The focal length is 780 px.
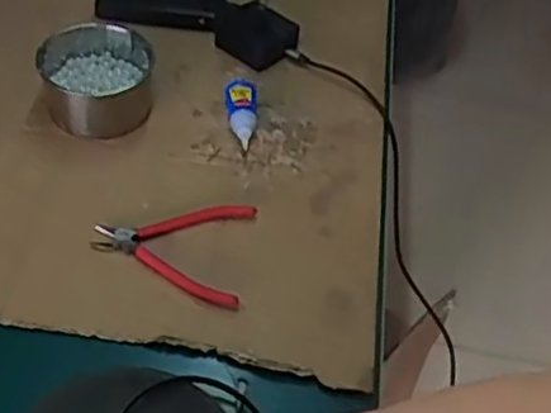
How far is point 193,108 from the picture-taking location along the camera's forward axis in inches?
36.72

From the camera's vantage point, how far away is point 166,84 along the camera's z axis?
0.979 meters

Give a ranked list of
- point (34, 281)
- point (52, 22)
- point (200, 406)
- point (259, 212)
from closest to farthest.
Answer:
point (200, 406) → point (34, 281) → point (259, 212) → point (52, 22)

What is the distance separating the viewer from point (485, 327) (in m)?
1.697

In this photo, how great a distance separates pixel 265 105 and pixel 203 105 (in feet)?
0.244

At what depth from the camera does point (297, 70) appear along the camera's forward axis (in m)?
0.993

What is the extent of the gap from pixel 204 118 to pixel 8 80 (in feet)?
0.833

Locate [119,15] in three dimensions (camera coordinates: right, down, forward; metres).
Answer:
(-0.212, -0.260, 1.064)

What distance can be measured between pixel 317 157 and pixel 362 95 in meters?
0.126

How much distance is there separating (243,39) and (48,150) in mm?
315

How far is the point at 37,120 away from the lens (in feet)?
2.952

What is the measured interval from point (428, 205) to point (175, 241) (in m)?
1.677

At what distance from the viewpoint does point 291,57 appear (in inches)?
39.76

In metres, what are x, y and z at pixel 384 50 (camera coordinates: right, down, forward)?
(0.138, -0.199, 0.998)

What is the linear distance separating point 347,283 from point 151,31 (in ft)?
1.620

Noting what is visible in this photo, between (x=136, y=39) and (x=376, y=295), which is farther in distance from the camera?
(x=136, y=39)

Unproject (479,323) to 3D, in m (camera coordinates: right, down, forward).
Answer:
(0.444, 0.255, 1.710)

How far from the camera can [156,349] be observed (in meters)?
0.692

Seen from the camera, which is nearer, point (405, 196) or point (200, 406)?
point (200, 406)

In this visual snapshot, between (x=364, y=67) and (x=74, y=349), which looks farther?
(x=364, y=67)

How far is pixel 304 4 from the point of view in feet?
3.425

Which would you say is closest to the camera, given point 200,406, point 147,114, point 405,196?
point 200,406

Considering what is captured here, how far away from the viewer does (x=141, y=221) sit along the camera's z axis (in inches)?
31.44
